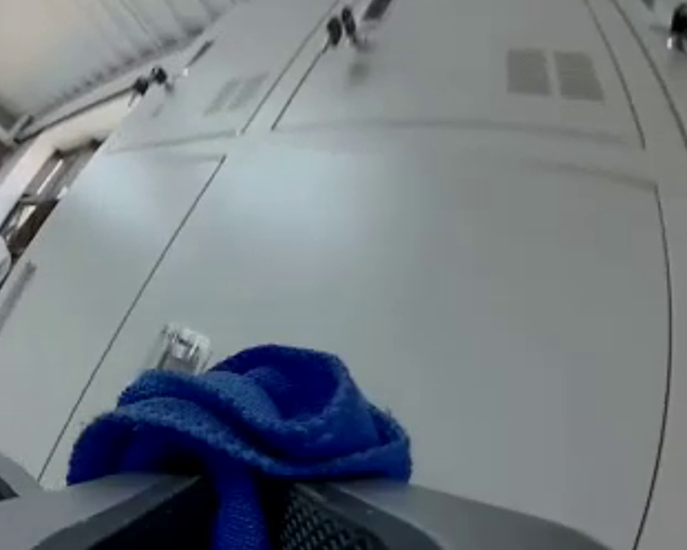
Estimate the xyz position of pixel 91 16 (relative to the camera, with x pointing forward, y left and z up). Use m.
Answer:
(1.538, 1.598, 1.867)

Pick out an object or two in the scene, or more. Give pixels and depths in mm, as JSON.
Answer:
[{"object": "door", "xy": [467, 268], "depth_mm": 161}, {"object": "cloth", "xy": [246, 434], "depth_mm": 84}]

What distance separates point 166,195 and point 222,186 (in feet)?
0.202

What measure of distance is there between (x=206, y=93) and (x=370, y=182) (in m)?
0.275

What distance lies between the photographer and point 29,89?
87.12 inches

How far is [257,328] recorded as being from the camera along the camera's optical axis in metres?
0.170

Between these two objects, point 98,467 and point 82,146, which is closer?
point 98,467

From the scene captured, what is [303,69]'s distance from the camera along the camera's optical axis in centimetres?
30.6

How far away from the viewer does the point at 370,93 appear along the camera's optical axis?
0.829ft

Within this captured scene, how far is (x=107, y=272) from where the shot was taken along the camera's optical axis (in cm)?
22.8

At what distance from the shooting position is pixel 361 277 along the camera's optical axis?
17.2cm

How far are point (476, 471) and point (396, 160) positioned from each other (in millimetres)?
170

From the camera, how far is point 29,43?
169.3cm

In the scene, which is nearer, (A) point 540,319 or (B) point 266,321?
(A) point 540,319

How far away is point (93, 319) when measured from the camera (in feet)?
0.670

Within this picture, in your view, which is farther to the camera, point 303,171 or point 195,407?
point 303,171

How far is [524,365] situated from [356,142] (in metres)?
0.168

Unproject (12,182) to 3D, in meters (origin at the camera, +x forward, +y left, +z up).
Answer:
(2.273, 3.308, 1.027)
